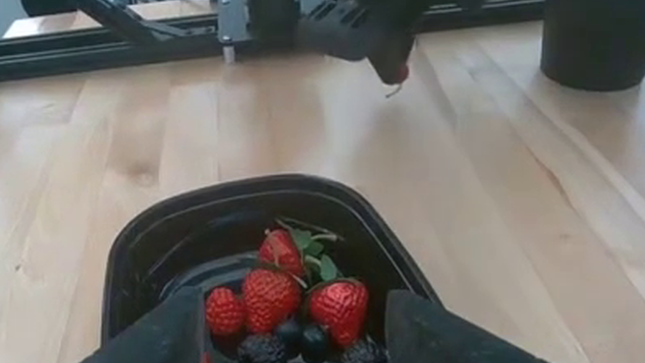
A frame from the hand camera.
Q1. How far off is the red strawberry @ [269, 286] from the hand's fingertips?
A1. 180 millimetres

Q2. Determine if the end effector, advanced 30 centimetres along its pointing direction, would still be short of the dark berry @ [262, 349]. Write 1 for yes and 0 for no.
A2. 0

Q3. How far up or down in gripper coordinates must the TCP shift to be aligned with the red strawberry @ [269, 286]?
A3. 69 millimetres down

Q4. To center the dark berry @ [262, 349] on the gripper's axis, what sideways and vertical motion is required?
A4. 3 millimetres left, 89 millimetres down

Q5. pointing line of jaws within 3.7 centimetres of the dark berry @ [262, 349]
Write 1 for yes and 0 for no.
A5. 0

